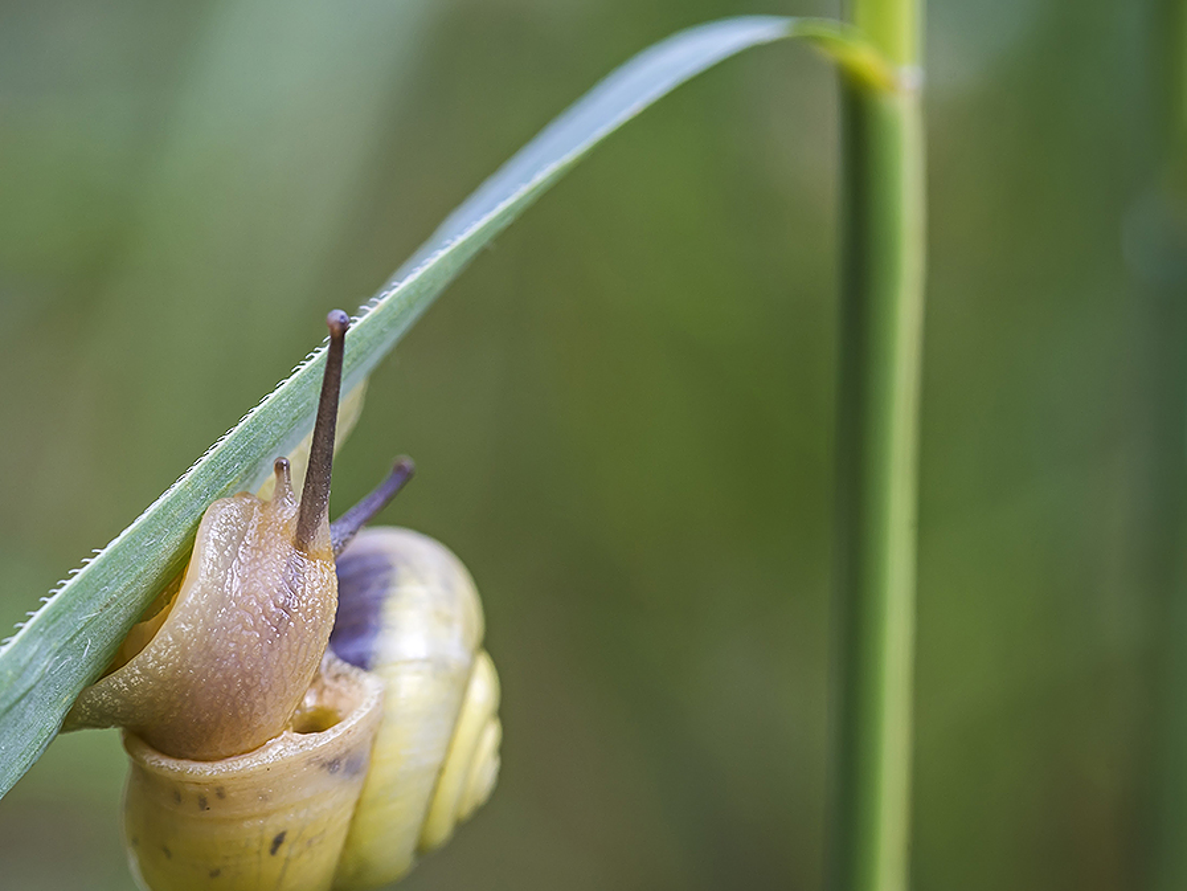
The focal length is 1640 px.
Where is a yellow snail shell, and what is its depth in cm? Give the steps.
Pixel: (417, 702)
Endpoints: (408, 870), (410, 531)
Size in the image = √((410 − 408)² + (870 − 531)²) = 339 px
Physical size ≈ 1.5 cm
Distance = focal length × physical size ÷ size in the image = 1640 × 1.5 ÷ 339 = 7.3 cm
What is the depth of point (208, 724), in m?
0.066
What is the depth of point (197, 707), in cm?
6.5
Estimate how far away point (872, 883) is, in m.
0.068
